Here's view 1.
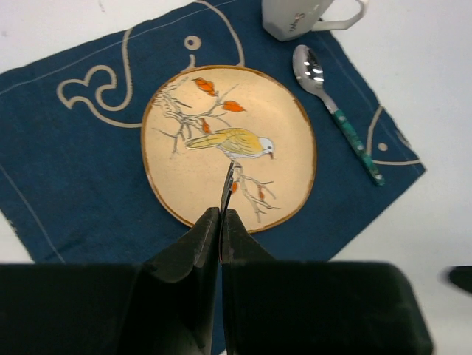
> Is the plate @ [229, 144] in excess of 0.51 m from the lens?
No.
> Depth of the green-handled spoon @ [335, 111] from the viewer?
0.379 m.
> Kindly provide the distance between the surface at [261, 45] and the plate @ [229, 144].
0.151 m.
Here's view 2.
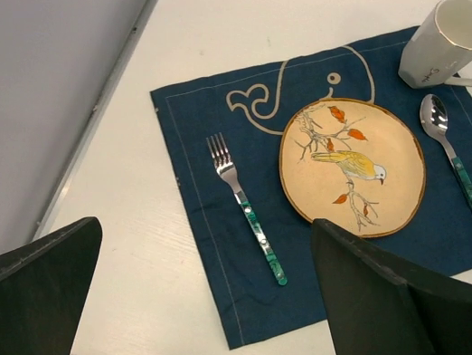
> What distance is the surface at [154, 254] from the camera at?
0.445 m.
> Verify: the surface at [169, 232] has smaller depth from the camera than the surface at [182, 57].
Yes.
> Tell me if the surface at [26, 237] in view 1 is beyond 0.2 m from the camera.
Yes.
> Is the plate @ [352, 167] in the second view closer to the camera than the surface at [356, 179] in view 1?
No.
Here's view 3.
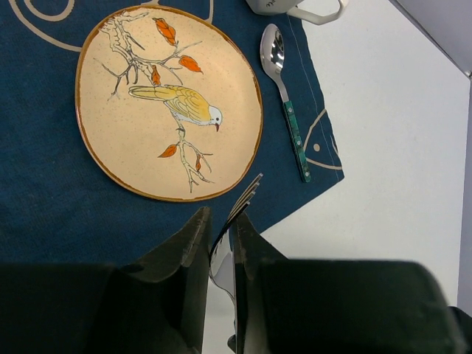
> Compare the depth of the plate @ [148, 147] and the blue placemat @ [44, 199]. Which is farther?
The plate.
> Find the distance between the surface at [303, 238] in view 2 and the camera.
0.462 m.
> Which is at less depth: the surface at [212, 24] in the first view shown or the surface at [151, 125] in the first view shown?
The surface at [151, 125] in the first view shown.
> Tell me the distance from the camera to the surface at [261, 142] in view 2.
0.500 m.
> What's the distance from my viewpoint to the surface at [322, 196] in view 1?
0.356 m.
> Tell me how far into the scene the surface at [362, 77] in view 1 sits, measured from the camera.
0.413 m.
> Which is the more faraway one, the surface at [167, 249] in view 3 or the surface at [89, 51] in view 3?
The surface at [89, 51] in view 3.
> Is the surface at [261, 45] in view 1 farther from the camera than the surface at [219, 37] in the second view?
No.
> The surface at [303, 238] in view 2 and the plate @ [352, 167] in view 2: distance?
0.119 m.
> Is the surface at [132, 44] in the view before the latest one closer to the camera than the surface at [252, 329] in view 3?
No.
